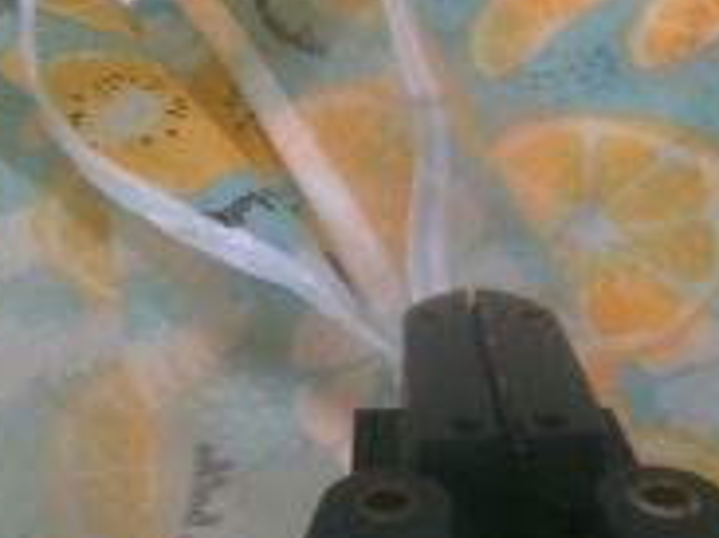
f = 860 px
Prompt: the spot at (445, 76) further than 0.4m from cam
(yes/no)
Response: No.

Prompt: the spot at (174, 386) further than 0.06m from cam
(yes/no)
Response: Yes.

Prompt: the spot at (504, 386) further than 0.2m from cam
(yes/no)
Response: No.

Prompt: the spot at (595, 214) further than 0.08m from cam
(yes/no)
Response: Yes.

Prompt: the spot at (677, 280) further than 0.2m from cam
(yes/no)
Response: No.

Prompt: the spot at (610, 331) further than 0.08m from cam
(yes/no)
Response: Yes.

